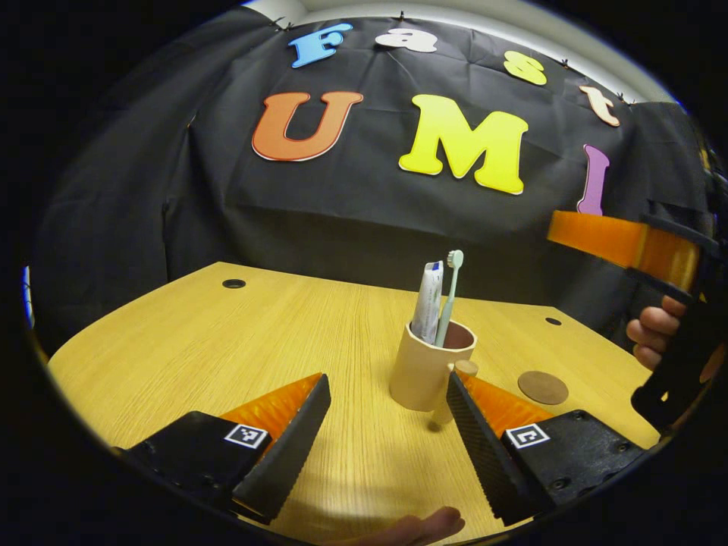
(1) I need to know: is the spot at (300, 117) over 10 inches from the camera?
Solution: Yes.
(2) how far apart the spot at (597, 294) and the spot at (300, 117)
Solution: 45.1 inches.
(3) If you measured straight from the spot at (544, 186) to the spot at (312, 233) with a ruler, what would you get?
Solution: 24.9 inches.
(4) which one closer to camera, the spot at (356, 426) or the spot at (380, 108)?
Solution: The spot at (356, 426).
